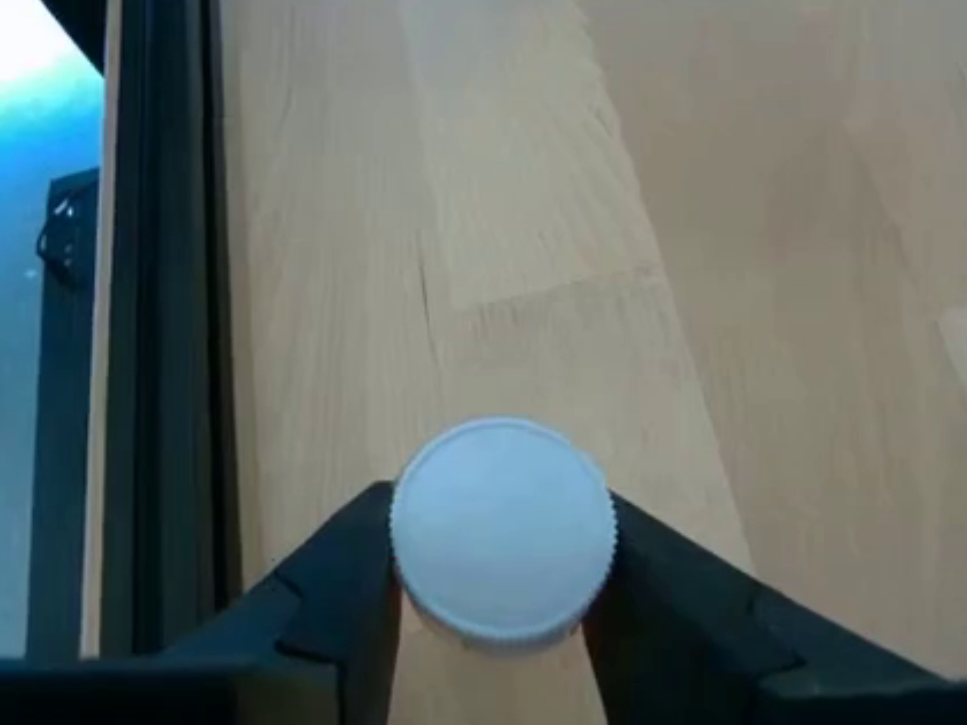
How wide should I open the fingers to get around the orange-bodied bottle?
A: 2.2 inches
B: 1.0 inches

B

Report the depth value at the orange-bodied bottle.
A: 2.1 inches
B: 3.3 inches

B

